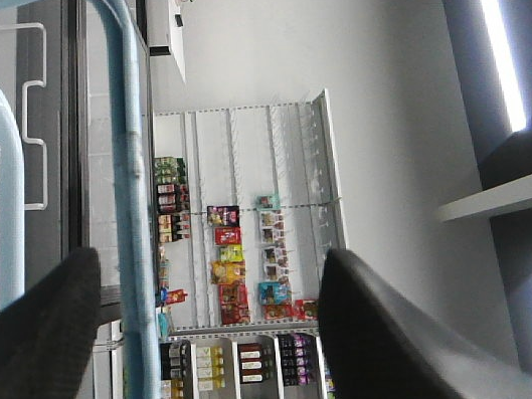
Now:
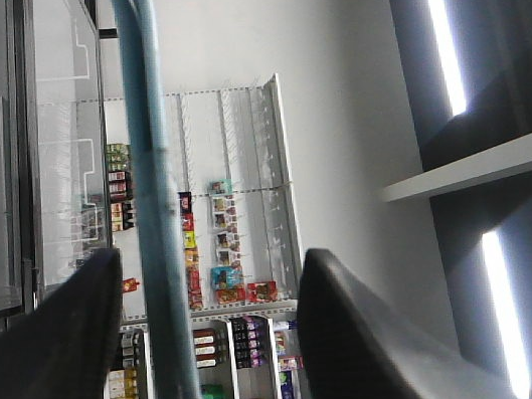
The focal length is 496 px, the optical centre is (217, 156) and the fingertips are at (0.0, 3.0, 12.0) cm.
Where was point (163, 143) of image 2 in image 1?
[133, 127]
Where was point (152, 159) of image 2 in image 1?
[125, 139]
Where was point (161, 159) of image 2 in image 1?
[131, 139]
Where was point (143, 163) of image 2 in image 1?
[119, 142]
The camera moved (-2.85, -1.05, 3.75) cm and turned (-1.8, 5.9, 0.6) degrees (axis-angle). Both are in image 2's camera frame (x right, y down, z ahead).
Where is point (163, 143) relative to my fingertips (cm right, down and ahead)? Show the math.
In image 1: (133, 127)
Lens distortion: small
Without the rotation = (133, 127) rotated by (1.8, -5.9, -0.6) degrees = (79, 112)
Shift in x = 79 - 163 = -84 px
Pixels from centre = 79 - 217 = -138 px
Depth = (focal length * move right - pixels from centre * move ahead) / shift = (496 * (-2.85) - (-138) * 3.75) / (-84) = (-1413.6 - (-517.5)) / (-84) = -896.1 / (-84) = 10.7 cm
Right of the camera = (x - centre x) * depth / focal length = (163 - 217) * 10.7 / 496 = -1.2 cm
Down from the camera = (y - centre y) * depth / focal length = (143 - 156) * 10.7 / 496 = -0.3 cm
Offset = (right, down, depth) - fingertips = (-1.2, -0.3, 10.7) - (0.0, 3.0, 12.0) = (-1.2, -3.3, -1.3) cm
Would closing now pinch that exact spot? no
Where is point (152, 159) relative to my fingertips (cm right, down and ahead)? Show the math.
In image 1: (125, 139)
Lens distortion: small
Without the rotation = (125, 139) rotated by (1.8, -5.9, -0.6) degrees = (70, 124)
Shift in x = 70 - 152 = -82 px
Pixels from centre = 70 - 217 = -147 px
Depth = (focal length * move right - pixels from centre * move ahead) / shift = (496 * (-2.85) - (-147) * 3.75) / (-82) = (-1413.6 - (-551.25)) / (-82) = -862.35 / (-82) = 10.5 cm
Right of the camera = (x - centre x) * depth / focal length = (152 - 217) * 10.5 / 496 = -1.4 cm
Down from the camera = (y - centre y) * depth / focal length = (159 - 156) * 10.5 / 496 = 0.1 cm
Offset = (right, down, depth) - fingertips = (-1.4, 0.1, 10.5) - (0.0, 3.0, 12.0) = (-1.4, -2.9, -1.5) cm
Would closing now pinch that exact spot? no
